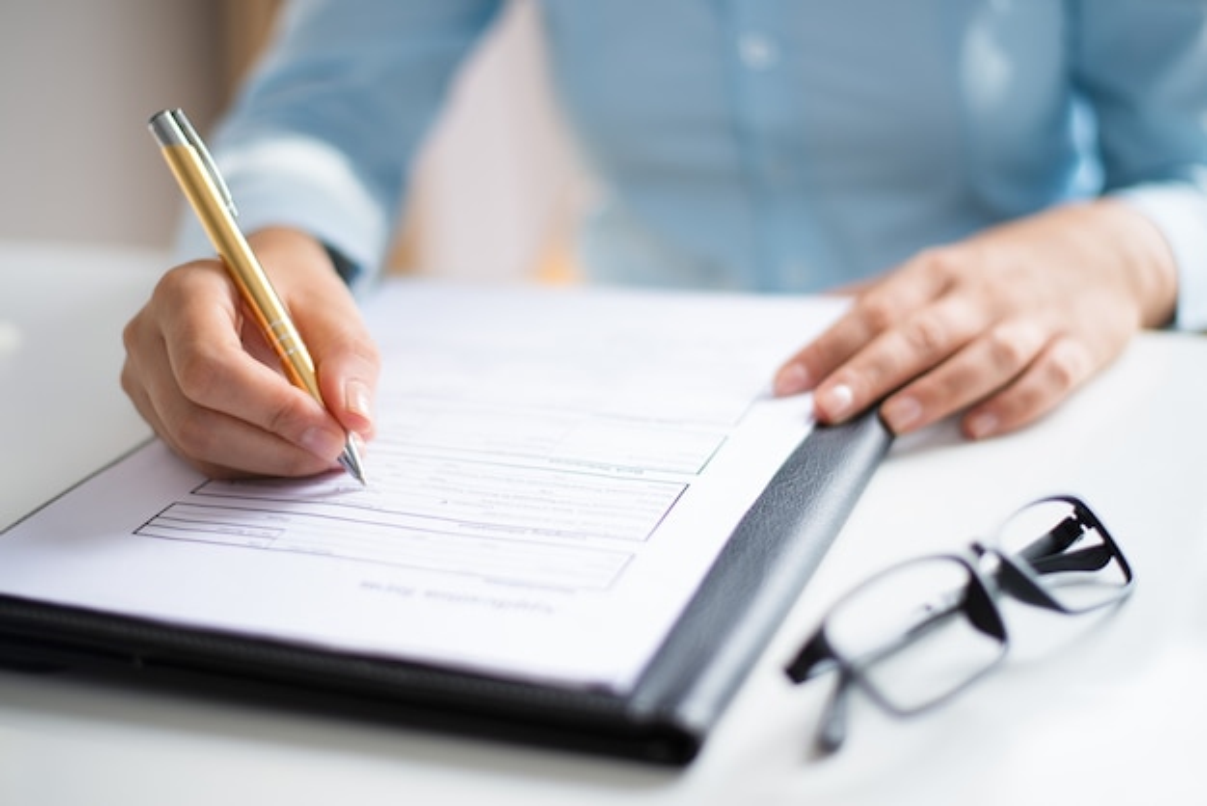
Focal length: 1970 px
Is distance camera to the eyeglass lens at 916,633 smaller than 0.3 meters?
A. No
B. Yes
A
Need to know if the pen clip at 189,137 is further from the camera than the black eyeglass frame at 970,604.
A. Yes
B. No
A
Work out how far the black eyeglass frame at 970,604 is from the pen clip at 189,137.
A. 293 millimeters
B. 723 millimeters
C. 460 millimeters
A
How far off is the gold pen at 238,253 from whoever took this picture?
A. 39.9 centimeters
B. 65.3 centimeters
B
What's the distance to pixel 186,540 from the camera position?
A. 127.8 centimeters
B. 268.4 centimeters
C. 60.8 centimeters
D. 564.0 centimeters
C
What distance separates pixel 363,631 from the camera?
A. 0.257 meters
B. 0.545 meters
B
